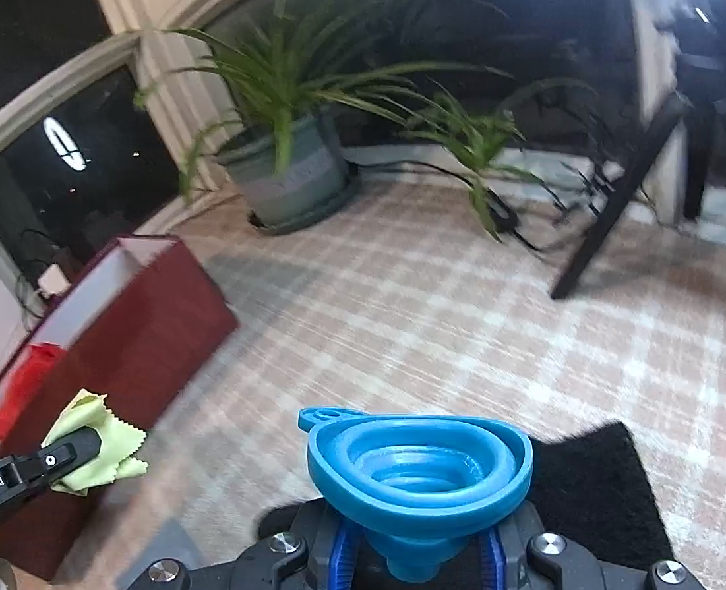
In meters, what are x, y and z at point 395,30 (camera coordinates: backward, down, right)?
(-0.375, -0.290, 0.024)

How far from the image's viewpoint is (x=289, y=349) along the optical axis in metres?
0.30

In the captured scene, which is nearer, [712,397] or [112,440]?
[712,397]

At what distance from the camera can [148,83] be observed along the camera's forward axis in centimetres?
59.1

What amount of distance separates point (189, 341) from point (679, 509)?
1.151 ft

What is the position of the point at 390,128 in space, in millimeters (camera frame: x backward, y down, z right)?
(-498, -217, 30)

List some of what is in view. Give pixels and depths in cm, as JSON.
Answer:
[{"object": "black glove", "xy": [592, 496], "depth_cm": 13.2}, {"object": "blue collapsible funnel", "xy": [421, 471], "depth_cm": 9.7}, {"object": "plaid carpet", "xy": [645, 364], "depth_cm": 18.9}]

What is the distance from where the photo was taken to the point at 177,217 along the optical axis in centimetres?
69.5

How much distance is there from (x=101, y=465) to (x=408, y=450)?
0.633 feet

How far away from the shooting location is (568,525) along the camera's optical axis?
12.8 centimetres

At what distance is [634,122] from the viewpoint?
285mm

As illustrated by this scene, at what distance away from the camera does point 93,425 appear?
19.4 centimetres

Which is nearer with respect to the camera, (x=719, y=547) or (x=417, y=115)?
(x=719, y=547)

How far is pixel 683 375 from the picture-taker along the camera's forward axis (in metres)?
0.17

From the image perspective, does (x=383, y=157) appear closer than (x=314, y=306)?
No

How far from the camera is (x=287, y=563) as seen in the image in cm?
6.7

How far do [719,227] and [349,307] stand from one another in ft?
1.07

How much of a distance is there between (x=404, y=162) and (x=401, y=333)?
26.8cm
